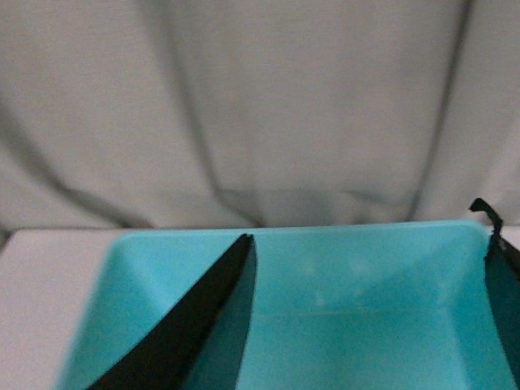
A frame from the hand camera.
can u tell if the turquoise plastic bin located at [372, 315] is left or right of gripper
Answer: Right
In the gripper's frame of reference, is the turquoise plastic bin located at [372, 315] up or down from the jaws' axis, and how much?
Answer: 22.1 cm down
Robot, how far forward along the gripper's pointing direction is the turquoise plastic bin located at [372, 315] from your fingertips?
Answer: ~15.7 cm
